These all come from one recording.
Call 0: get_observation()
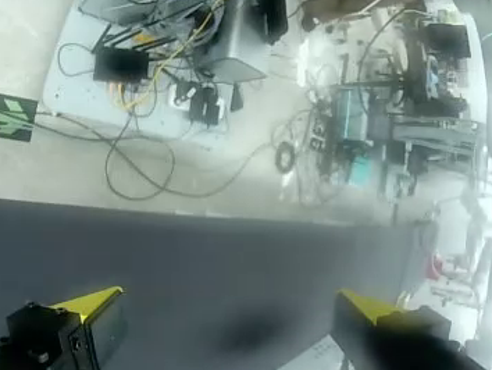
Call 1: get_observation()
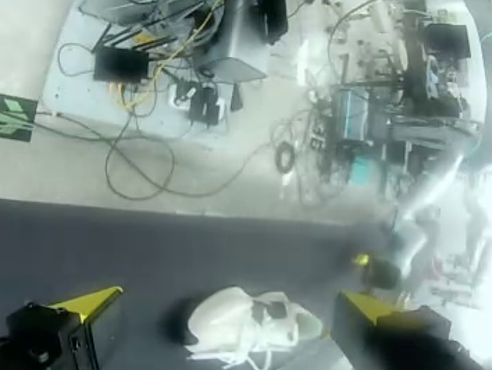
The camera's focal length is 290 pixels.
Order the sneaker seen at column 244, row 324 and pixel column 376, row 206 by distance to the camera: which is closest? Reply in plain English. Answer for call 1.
The sneaker seen at column 244, row 324 is nearer the lens.
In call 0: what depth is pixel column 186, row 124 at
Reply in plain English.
Somewhere near 115.4 cm.
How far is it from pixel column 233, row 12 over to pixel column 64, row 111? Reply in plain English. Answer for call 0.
roughly 72.2 cm
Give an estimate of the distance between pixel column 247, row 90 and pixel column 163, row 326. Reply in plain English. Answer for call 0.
That's roughly 135.1 cm.
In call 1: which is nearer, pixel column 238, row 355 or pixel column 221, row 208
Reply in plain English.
Pixel column 238, row 355, by the look of it.
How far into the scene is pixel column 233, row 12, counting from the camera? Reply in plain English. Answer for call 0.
Somewhere near 100.7 cm.
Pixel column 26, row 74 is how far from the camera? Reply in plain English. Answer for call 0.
Approximately 74.8 cm.
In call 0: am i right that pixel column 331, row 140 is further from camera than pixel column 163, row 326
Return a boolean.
True
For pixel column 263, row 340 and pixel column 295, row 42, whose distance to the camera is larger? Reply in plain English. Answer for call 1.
Pixel column 295, row 42 lies farther out.
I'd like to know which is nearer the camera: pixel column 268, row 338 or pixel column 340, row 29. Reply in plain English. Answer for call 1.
Going with pixel column 268, row 338.
